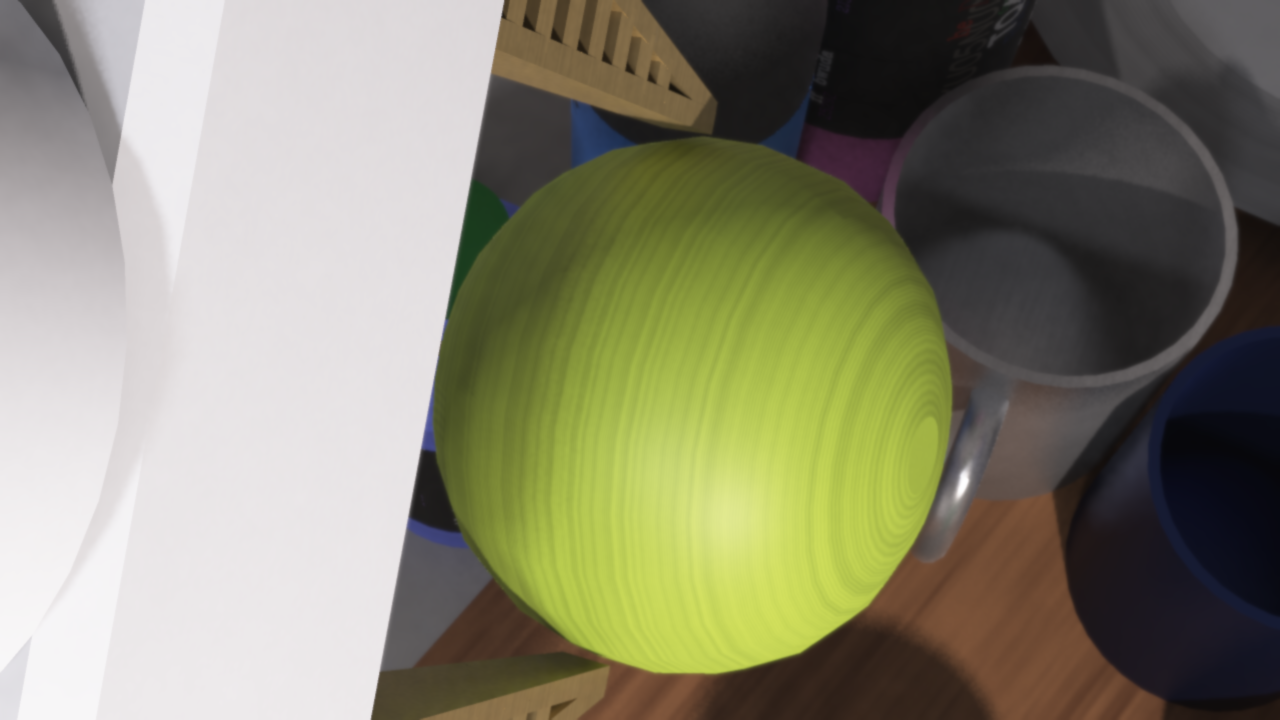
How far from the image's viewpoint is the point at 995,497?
1.812ft

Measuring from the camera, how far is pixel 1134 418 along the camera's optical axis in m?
0.525

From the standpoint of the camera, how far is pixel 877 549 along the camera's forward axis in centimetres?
26.6

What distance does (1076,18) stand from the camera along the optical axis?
59.3cm

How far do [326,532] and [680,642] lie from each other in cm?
10.3

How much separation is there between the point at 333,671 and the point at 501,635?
1.197ft

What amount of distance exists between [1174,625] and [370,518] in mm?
354

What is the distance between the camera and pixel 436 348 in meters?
0.179

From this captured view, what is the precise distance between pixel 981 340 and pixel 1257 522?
9.3 centimetres

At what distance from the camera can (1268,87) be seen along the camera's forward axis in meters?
0.604

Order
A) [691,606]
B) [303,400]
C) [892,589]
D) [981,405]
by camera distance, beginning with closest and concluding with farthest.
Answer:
[303,400]
[691,606]
[981,405]
[892,589]

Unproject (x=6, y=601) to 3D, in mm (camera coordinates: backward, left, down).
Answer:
(-137, 45, 17)

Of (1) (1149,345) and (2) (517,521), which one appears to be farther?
(1) (1149,345)

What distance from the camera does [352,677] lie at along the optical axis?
0.177 meters

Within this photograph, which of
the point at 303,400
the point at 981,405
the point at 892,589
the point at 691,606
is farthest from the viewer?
the point at 892,589

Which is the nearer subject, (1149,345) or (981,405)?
(981,405)

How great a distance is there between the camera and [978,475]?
478 mm

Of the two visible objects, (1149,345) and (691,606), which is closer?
(691,606)

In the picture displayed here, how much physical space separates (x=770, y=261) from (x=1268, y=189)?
14.22 inches

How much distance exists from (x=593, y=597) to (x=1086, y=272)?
35.2 cm

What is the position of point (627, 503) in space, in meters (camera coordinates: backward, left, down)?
(-0.251, 0.002, 0.019)

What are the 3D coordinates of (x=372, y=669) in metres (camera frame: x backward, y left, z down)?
(-0.180, 0.025, 0.029)

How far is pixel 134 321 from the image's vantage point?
146mm
